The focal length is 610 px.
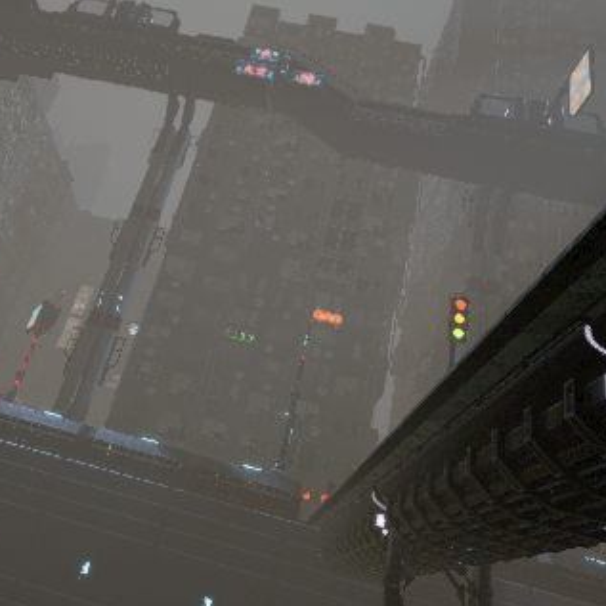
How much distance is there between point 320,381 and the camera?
45645 mm

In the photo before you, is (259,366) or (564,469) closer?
(564,469)

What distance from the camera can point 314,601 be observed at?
30164mm

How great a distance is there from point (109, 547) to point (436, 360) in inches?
1223

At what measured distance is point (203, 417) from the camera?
43.2m

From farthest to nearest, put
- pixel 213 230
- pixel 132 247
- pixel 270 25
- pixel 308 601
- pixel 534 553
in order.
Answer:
pixel 270 25, pixel 213 230, pixel 132 247, pixel 308 601, pixel 534 553

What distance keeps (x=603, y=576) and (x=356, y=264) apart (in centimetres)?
2661

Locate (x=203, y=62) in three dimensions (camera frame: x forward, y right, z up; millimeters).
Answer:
(43748, -7416, 17808)

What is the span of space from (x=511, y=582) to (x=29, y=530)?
77.8 ft

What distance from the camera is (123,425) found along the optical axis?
4214cm

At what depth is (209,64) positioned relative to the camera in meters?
43.8

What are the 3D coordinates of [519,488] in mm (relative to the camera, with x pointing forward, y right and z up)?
(11296, 3593, -3141)

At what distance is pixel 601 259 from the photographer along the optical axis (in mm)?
8188

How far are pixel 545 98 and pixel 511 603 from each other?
48.1m

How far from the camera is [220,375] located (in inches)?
1759

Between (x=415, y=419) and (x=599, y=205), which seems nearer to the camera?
(x=415, y=419)

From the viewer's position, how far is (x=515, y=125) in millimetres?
42837

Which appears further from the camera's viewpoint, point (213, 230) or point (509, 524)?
point (213, 230)

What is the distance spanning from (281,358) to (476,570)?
95.1ft

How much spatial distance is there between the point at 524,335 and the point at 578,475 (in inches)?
85.5

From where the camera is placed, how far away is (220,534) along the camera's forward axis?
30.8m

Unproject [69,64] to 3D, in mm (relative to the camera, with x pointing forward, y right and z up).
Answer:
(44920, -18262, 18728)

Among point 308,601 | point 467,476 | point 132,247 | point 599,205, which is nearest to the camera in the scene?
point 467,476
